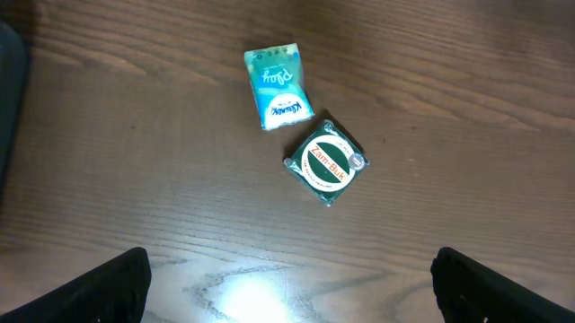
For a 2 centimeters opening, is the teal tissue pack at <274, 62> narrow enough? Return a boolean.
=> false
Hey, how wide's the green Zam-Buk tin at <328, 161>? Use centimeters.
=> 6.1 centimeters
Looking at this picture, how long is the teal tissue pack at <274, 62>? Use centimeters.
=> 7.4 centimeters
